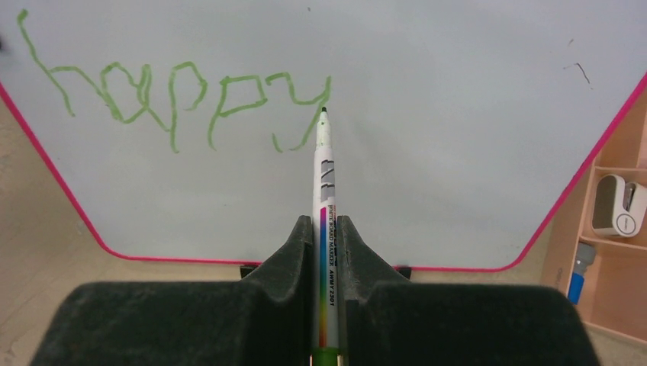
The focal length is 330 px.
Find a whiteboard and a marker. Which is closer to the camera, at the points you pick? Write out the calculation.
Whiteboard: at (474, 89), depth ≈ 21.3 cm
Marker: at (324, 213), depth ≈ 13.9 cm
Comparison: 13.9 < 21.3
Closer: marker
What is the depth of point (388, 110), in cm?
22.4
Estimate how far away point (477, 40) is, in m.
0.192
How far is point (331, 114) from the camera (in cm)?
22.7
